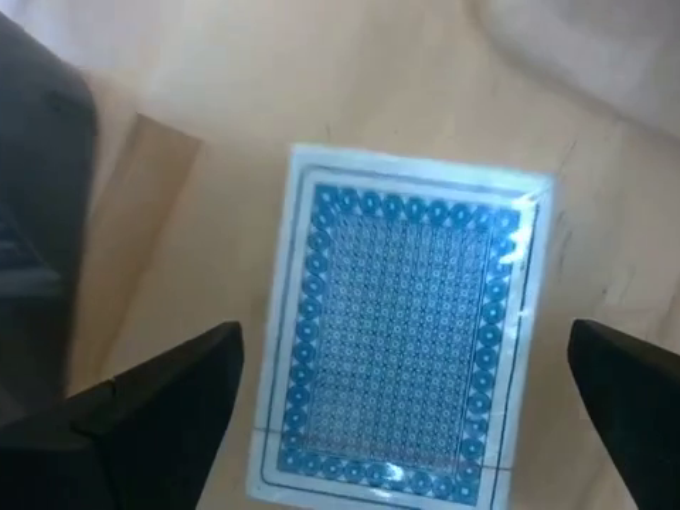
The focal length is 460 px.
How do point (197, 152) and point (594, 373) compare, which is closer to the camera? Point (594, 373)
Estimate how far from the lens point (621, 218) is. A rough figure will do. 12 centimeters
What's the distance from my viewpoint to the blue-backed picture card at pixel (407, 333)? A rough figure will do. 11 centimeters
